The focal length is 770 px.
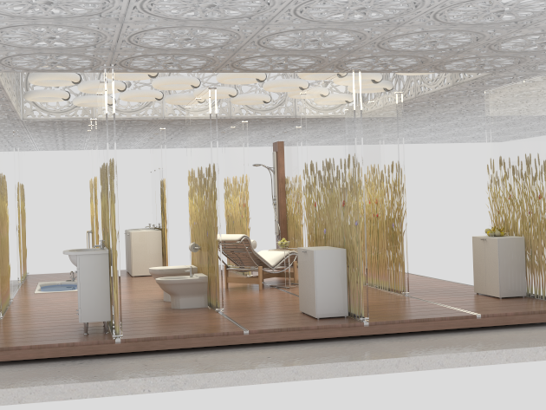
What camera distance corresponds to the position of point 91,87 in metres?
11.1

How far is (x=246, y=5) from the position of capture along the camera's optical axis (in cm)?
599

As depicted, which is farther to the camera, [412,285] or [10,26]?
[412,285]

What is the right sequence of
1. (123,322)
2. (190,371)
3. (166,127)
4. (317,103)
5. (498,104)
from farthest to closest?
(166,127) > (498,104) > (317,103) > (123,322) > (190,371)

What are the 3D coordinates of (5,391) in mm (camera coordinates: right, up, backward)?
(-2134, -1489, -6028)

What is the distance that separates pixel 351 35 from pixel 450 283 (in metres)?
5.08

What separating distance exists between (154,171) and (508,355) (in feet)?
28.0

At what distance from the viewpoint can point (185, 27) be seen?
6.62m

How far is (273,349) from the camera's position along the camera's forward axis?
7.40 meters

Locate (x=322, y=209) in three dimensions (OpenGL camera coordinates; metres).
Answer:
(0.57, -0.05, -8.93)

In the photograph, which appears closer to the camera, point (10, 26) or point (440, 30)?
point (10, 26)

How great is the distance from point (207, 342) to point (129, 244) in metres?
6.65

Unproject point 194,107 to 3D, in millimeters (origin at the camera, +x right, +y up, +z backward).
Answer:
(-1006, 1244, -9800)

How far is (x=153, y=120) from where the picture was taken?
13772mm

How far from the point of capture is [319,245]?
29.8 feet

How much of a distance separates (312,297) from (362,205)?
1.14m

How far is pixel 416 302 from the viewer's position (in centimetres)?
929

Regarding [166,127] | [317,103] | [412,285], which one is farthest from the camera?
[166,127]

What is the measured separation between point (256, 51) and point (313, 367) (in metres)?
3.23

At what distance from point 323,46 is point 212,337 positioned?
3089 millimetres

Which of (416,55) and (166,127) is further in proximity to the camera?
(166,127)

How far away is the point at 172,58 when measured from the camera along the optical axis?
26.3ft

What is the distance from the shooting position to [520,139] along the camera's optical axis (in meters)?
9.49
